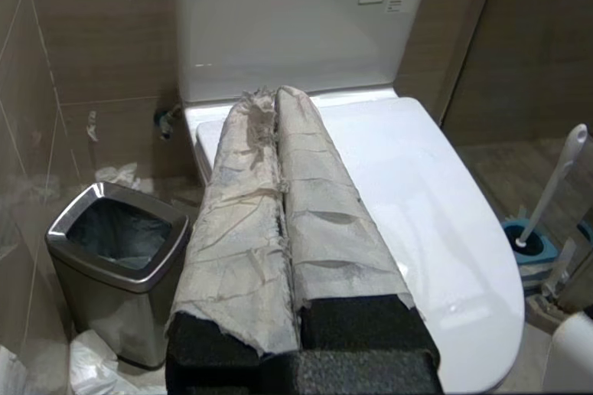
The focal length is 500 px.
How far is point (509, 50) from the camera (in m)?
1.165
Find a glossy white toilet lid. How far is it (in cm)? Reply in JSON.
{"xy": [427, 205], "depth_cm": 69.1}
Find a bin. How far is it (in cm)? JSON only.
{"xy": [118, 233], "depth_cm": 97.5}
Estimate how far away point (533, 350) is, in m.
0.997
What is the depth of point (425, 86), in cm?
126.9
